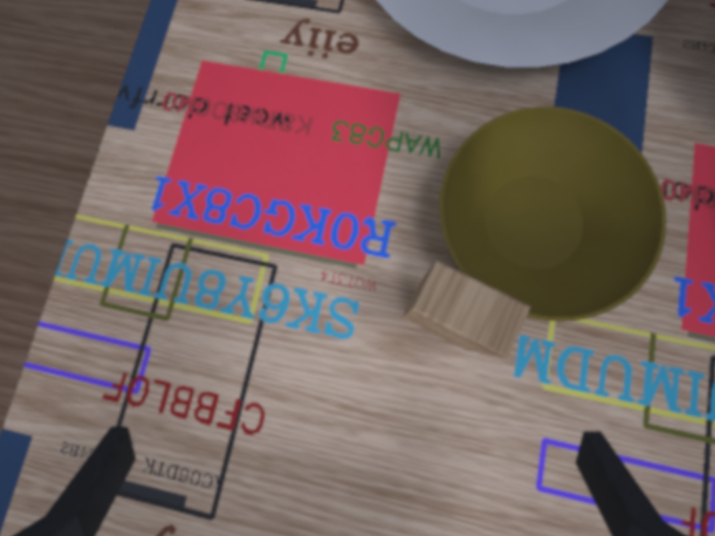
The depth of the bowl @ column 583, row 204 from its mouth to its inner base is 2.4 centimetres.
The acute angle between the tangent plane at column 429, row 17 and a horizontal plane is 14 deg.
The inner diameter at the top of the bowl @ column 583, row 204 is 9.3 centimetres.
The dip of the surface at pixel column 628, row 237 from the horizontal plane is 46 deg.
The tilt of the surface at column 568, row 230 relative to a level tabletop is 0 deg.
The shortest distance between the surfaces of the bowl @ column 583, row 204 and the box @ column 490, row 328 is 0.4 centimetres.
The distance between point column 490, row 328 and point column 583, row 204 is 11.4 centimetres.
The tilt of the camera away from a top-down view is 9 deg.
